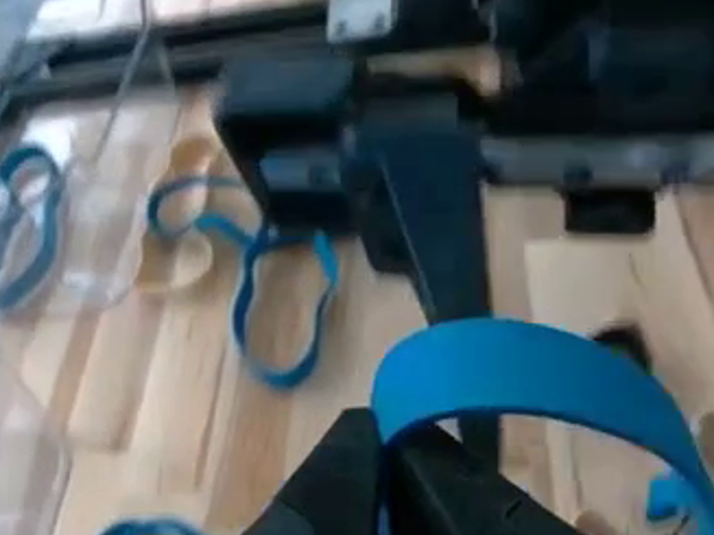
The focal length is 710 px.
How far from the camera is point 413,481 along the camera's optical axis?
8.0 centimetres

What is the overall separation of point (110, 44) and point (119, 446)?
39.3 cm

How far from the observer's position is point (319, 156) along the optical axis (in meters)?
0.173

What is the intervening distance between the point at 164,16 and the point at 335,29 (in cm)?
17.6

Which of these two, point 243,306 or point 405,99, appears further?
point 243,306

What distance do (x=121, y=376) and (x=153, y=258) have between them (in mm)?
87

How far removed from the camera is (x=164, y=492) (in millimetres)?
359

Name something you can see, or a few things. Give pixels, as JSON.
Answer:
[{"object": "blue rubber band", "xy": [533, 394]}]

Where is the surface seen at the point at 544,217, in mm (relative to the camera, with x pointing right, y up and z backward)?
(112, 30, -436)

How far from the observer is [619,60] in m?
0.151

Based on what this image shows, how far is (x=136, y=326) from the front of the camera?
17.11 inches

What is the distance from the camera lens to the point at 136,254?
468 millimetres

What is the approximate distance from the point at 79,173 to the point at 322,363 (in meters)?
0.271

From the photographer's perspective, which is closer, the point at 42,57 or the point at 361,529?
the point at 361,529

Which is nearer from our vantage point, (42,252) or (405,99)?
(405,99)

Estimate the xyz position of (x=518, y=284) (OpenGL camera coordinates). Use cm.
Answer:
(9.1, -1.0, -40.8)

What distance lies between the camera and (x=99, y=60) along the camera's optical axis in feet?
2.044

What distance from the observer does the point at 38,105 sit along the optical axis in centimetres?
60.7
